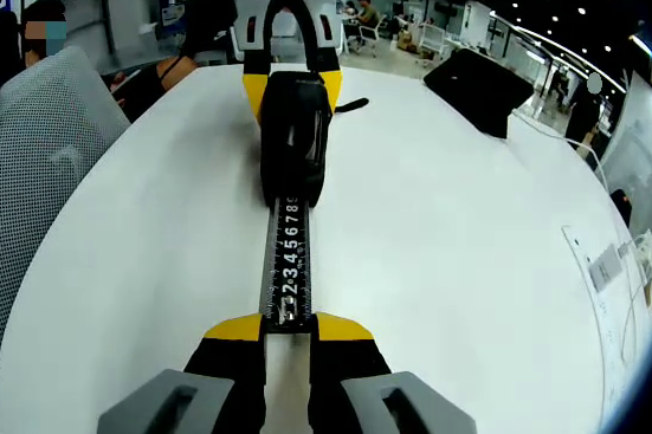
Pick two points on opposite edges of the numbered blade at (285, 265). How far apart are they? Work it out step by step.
Actual size ≈ 2.5 cm
Edge pixels: (265, 265), (309, 265)
Size in pixels = 309 - 265 = 44 px
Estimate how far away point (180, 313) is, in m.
0.126
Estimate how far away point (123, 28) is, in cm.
143.1
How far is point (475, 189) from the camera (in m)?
0.217
